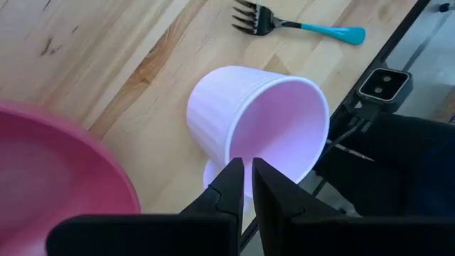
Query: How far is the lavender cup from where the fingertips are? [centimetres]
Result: 11.8
